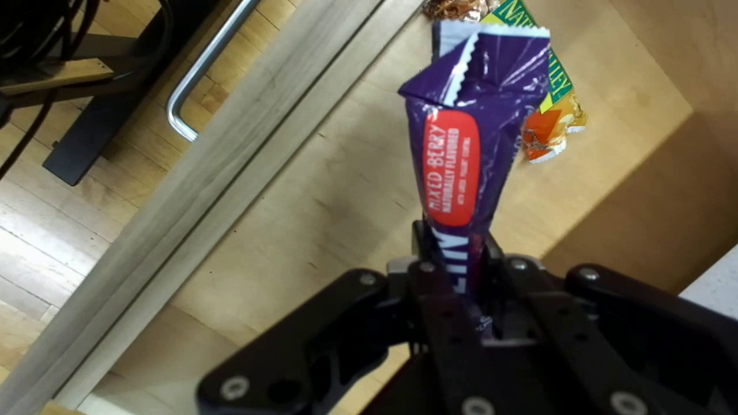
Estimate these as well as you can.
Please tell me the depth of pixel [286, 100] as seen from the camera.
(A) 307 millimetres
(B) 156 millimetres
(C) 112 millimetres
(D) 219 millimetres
B
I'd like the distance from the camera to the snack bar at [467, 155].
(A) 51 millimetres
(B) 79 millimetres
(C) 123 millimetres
C
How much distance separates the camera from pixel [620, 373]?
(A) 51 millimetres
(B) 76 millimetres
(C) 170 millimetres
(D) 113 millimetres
B
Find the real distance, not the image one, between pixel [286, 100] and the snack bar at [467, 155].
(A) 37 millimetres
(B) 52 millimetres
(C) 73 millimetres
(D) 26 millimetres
C
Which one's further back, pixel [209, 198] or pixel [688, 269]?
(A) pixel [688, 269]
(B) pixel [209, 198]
A
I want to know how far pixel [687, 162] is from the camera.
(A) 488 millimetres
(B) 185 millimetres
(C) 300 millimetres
C
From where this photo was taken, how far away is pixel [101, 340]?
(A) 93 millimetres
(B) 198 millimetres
B
